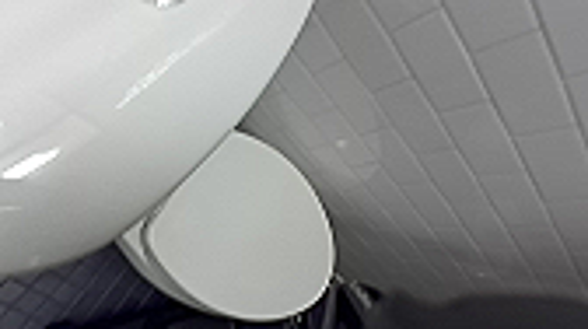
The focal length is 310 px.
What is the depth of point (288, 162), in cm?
75.8
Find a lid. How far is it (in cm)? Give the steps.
Position in the image: (246, 229)
Edge pixels: (184, 300), (306, 185)
Size in the image = sqrt((306 - 184)^2 + (300 - 185)^2) = 168 px
Actual size: about 37.0 cm
Distance = focal length * actual size / size in the image = 310 * 37.0 / 168 = 68.3 cm
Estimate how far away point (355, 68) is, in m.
0.508
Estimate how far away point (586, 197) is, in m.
0.481
